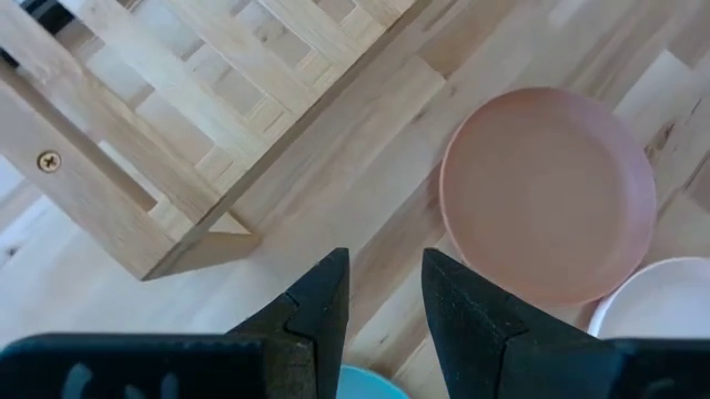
Query: How wide does the brown plate measure?
(A) 7 inches
(B) 4 inches
Result: (A) 7 inches
Query: How far away from the viewer does the brown plate sit?
(A) 32 inches
(B) 20 inches
(C) 13 inches
Result: (C) 13 inches
